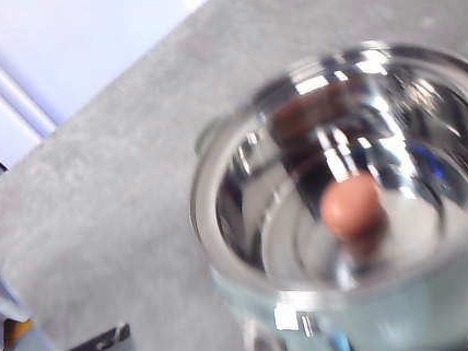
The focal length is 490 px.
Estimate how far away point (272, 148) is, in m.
0.420
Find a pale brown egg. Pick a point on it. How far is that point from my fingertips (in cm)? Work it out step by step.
Where the fingertips would meet: pixel (307, 337), depth ≈ 13.4 cm
Pale brown egg: pixel (351, 210), depth ≈ 38.5 cm
Forward = object depth − fingertip depth = 38.5 − 13.4 = 25.1 cm
Right of the fingertips ≈ 3.4 cm
Down from the fingertips ≈ -5.1 cm
Distance = √(forward² + right² + down²) = √(25.1² + 3.4² + (-5.1)²) = 25.8 cm
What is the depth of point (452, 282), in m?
0.302
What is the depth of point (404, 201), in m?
0.457
